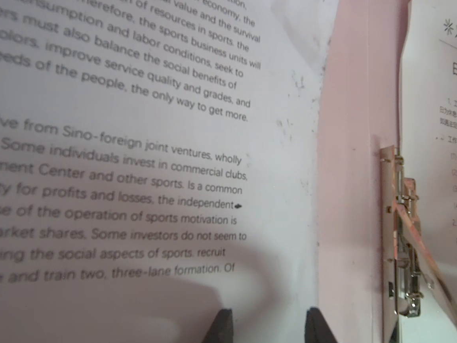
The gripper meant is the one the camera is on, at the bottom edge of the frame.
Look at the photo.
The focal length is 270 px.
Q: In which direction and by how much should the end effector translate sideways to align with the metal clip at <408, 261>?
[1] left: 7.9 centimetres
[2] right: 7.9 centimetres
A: 2
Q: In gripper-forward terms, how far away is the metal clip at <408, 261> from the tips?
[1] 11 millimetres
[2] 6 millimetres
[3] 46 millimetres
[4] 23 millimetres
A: 3
